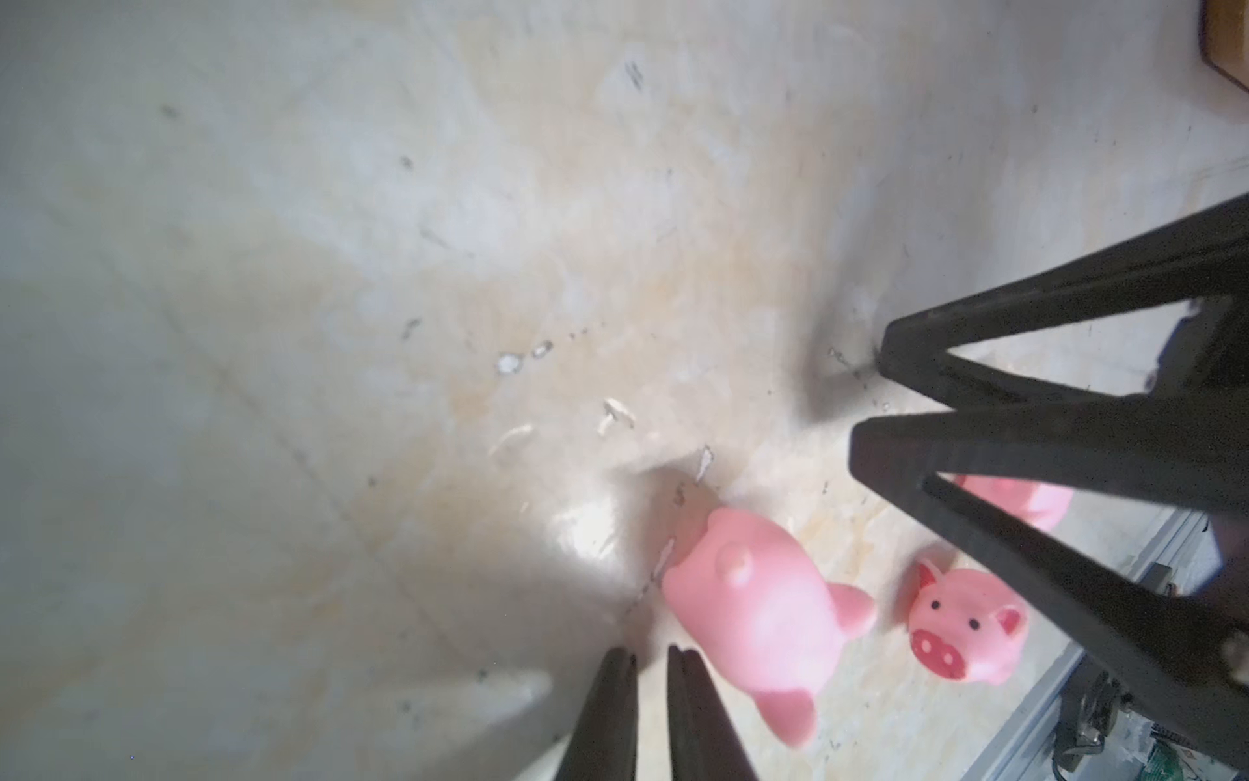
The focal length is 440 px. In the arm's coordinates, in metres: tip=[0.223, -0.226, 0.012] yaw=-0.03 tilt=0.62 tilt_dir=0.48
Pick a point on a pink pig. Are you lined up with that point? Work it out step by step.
Pink pig: pixel (752, 600)
Where the gripper would land if it went straight down: (635, 654)
Offset right in the picture ≈ 0.011 m
Offset up in the picture ≈ 0.020 m
Picture right, in the arm's axes = (cos(yaw), sin(yaw)) = (cos(-0.03), sin(-0.03)) = (1.000, -0.030)
Picture up, in the arm's axes = (-sin(yaw), cos(yaw)) = (0.030, 1.000)
Move = offset right × picture right + offset up × picture up = 0.011 × (1.000, -0.030) + 0.020 × (0.030, 1.000) = (0.012, 0.020) m
Goal = tip + move = (0.223, -0.226) + (0.012, 0.020) = (0.235, -0.206) m
Distance to move = √(0.012² + 0.020²) = 0.023 m
Lined up (within 0.02 m)? 0.023 ≥ 0.02, so no
